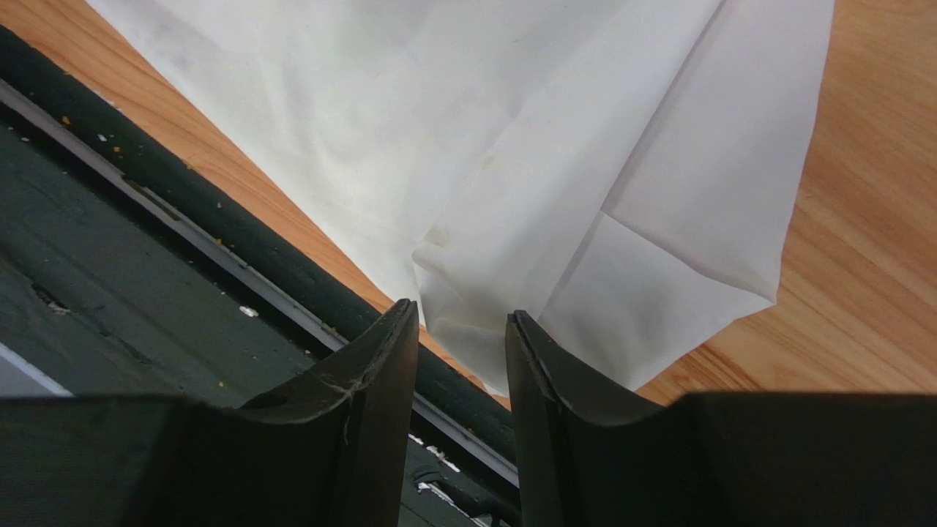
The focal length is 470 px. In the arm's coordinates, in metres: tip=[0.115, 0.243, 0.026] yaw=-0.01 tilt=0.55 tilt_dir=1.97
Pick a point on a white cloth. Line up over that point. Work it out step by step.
White cloth: pixel (443, 121)
Where the gripper would land: (465, 307)
Error right in the picture ≈ -0.009 m
Error up in the picture ≈ 0.058 m
Picture right, in the arm's axes = (cos(yaw), sin(yaw)) = (cos(-0.01), sin(-0.01)) = (1.000, -0.010)
Picture up, in the arm's axes = (-sin(yaw), cos(yaw)) = (0.010, 1.000)
Move = error right × picture right + error up × picture up = -0.009 × (1.000, -0.010) + 0.058 × (0.010, 1.000) = (-0.008, 0.058) m
Target = tip + move = (0.115, 0.243) + (-0.008, 0.058) = (0.107, 0.301) m
Distance to move = √((-0.008)² + 0.058²) = 0.059 m
Lined up to begin with (within 0.02 m)? 0.059 ≥ 0.02, so no
